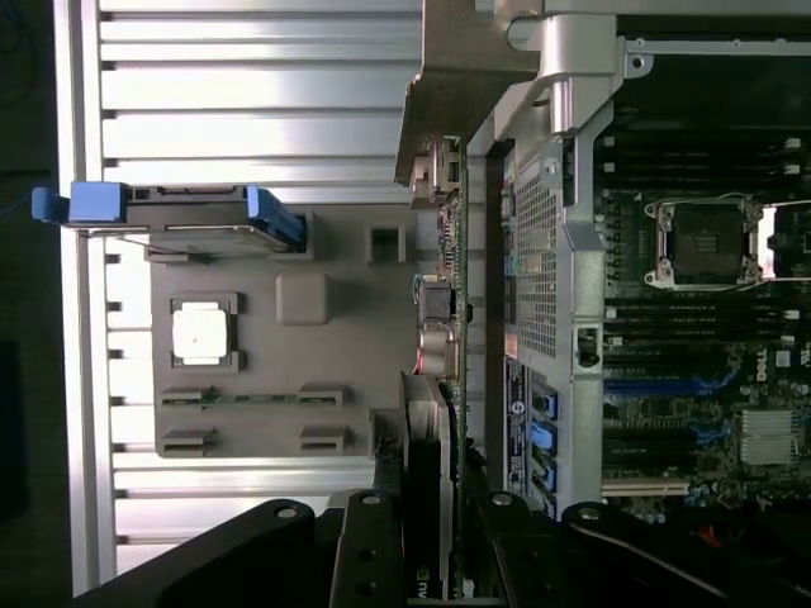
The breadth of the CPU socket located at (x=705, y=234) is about 3.2 in.
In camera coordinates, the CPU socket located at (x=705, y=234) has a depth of 15.9 in.
